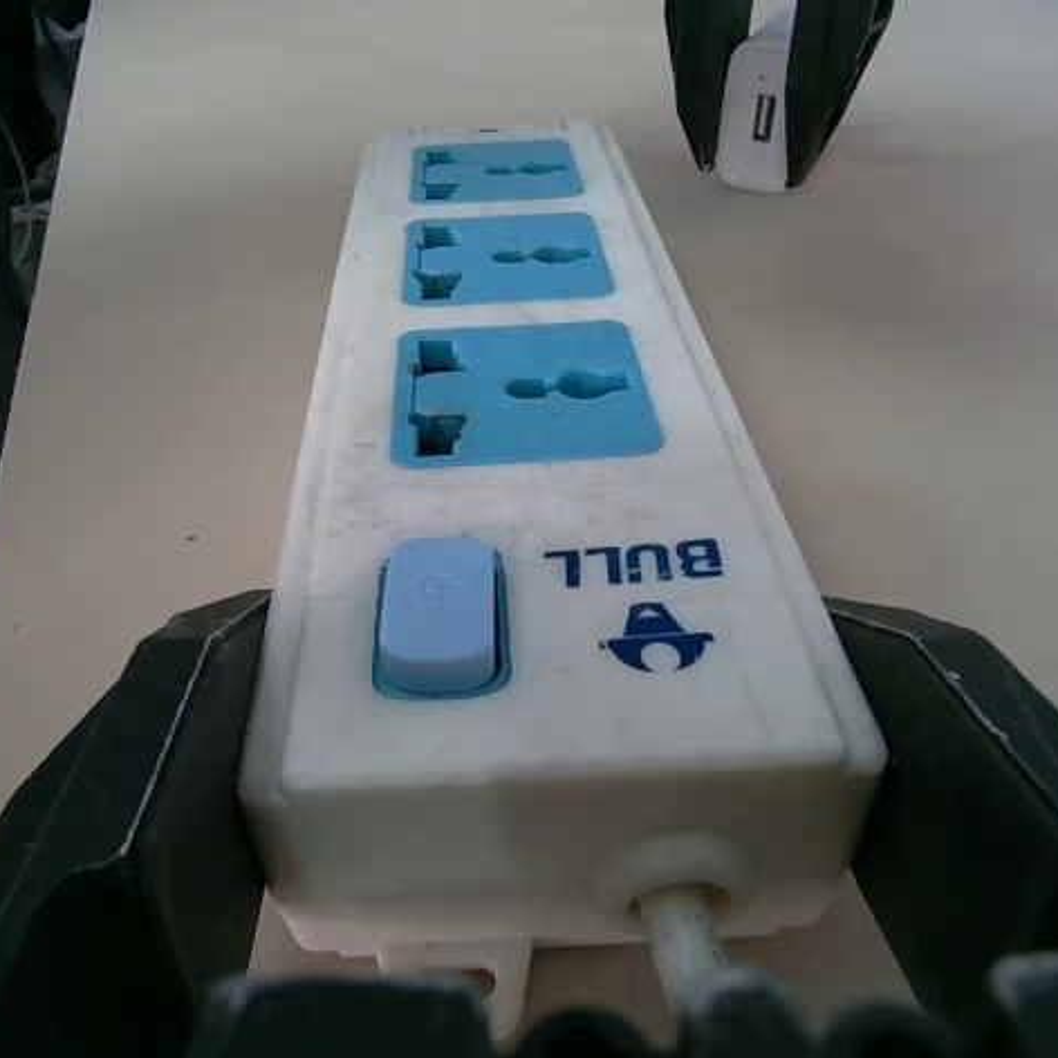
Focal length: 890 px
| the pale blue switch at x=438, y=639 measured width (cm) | 1.0 |
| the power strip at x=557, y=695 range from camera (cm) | 7.5 |
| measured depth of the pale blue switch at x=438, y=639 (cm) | 7.6 |
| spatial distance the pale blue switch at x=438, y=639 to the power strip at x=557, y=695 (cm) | 1.1 |
